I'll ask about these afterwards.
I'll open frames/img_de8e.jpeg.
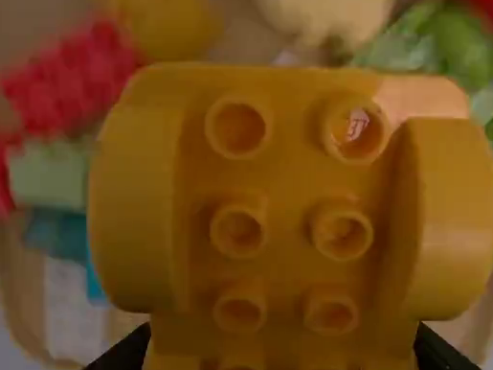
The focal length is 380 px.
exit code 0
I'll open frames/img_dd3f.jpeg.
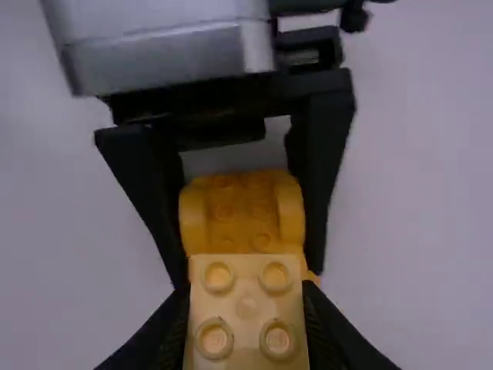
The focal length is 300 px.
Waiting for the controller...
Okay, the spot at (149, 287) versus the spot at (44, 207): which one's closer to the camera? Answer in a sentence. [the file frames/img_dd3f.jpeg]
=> Between the spot at (149, 287) and the spot at (44, 207), the one closer to the camera is the spot at (149, 287).
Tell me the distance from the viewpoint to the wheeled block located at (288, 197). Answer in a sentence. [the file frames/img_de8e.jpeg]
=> The distance between the camera and the wheeled block located at (288, 197) comes out to 5.7 centimeters.
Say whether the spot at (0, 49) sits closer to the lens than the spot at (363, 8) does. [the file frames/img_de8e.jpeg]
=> no
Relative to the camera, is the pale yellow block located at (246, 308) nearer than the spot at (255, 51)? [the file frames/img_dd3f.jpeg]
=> no
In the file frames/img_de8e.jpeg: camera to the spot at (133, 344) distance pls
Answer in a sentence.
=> Along the camera's viewing axis, the spot at (133, 344) is 7.3 centimeters out.
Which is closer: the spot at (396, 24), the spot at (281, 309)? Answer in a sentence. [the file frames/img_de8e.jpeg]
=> Depth-wise, of the spot at (396, 24) and the spot at (281, 309), the nearer is the spot at (281, 309).
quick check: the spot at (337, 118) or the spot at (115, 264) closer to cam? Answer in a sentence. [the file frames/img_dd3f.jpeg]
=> Measured from the camera, the closer of the spot at (337, 118) and the spot at (115, 264) is the spot at (337, 118).
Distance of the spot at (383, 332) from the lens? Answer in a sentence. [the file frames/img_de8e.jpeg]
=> The distance from the camera to the spot at (383, 332) is 6.2 centimeters.
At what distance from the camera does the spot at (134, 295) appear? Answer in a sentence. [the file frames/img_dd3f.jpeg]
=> The range from the camera to the spot at (134, 295) is 14.8 centimeters.
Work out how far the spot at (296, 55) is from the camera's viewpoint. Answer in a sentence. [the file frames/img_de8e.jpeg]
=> The z-distance from the camera to the spot at (296, 55) is 16.9 centimeters.
